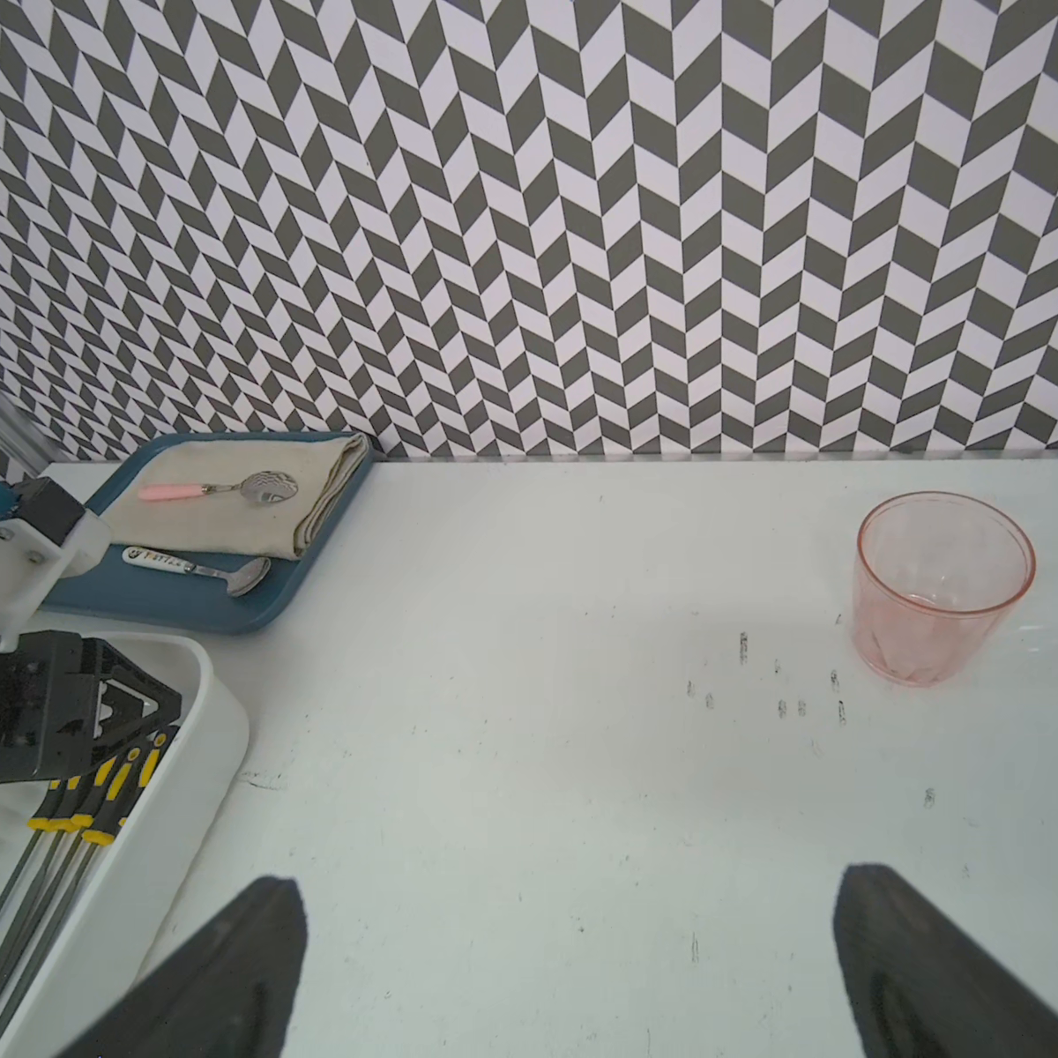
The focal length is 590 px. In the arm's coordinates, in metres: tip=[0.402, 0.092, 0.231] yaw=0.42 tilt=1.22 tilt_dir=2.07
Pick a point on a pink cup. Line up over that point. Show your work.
Pink cup: at (942, 585)
Where the gripper would land: (640, 1051)
Gap right in the image ~ 0.189 m
Gap up in the image ~ 0.183 m
Image right, in the arm's axes = (cos(yaw), sin(yaw)) = (cos(0.42), sin(0.42)) = (0.913, 0.408)
Image up, in the arm's axes = (-sin(yaw), cos(yaw)) = (-0.408, 0.913)
Move = gap right * image right + gap up * image up = 0.189 * (0.913, 0.408) + 0.183 * (-0.408, 0.913) = (0.098, 0.244) m
Target = tip + move = (0.402, 0.092) + (0.098, 0.244) = (0.500, 0.336) m
Length of the move = sqrt(0.098**2 + 0.244**2) = 0.263 m
Lined up before moving (within 0.02 m)? 0.263 >= 0.02, so no
